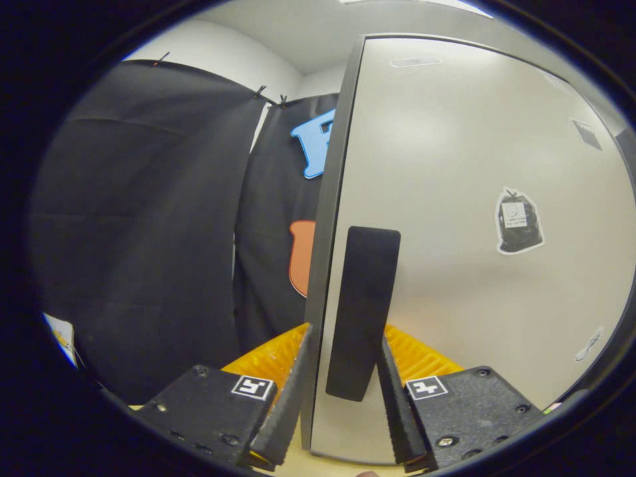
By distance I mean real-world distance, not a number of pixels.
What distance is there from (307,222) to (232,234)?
18.1cm

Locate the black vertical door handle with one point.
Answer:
(362,298)

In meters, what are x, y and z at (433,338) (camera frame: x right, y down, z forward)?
(0.085, 0.087, 0.127)

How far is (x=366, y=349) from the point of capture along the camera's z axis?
0.408 ft

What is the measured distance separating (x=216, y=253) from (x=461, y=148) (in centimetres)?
49.4

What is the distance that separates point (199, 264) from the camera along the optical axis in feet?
1.414

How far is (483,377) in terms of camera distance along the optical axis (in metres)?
0.049

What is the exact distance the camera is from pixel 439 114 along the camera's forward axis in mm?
130

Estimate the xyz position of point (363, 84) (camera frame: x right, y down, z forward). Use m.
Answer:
(0.041, -0.183, 0.163)

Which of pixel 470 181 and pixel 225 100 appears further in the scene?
pixel 225 100

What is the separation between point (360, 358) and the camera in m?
0.126

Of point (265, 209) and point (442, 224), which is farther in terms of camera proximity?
point (265, 209)

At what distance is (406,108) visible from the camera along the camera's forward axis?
0.143 meters

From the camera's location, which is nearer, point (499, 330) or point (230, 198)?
point (499, 330)

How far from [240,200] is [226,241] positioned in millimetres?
116

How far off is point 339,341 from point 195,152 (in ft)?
1.576

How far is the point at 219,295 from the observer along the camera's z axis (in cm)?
45.0

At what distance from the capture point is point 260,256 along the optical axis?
46.7cm
